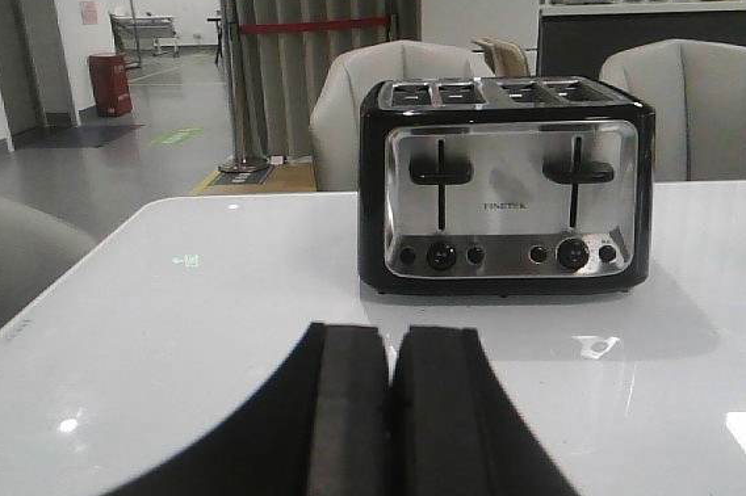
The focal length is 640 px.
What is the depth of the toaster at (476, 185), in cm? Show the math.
True size ≈ 25.1 cm
Edges: (359, 185), (650, 185)
Apparent size = 650 - 359 = 291 px
Depth = focal length * true size / apparent size = 640 * 25.1 / 291 = 55.2 cm
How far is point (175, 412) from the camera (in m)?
0.446
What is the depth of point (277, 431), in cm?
8.1
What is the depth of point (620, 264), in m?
0.572
